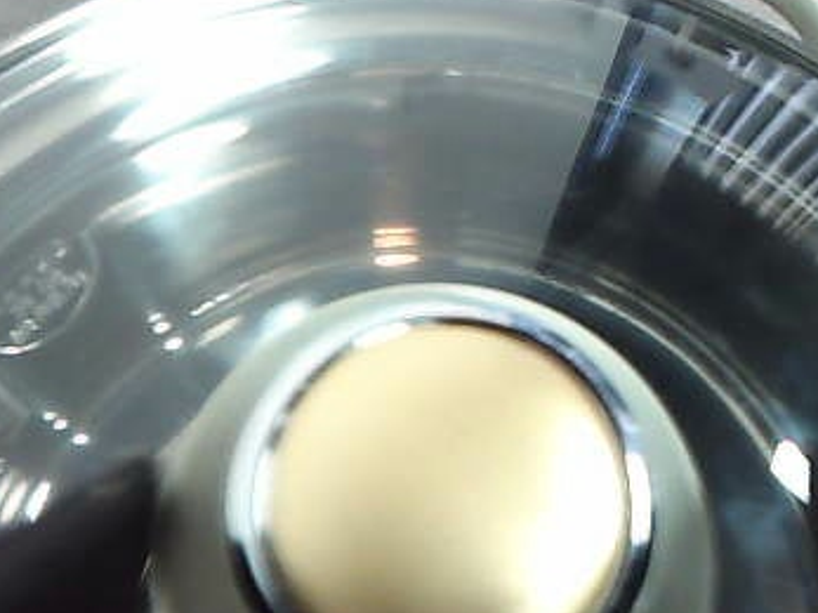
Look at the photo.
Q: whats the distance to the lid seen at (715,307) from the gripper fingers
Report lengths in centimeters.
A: 9.8 centimeters.
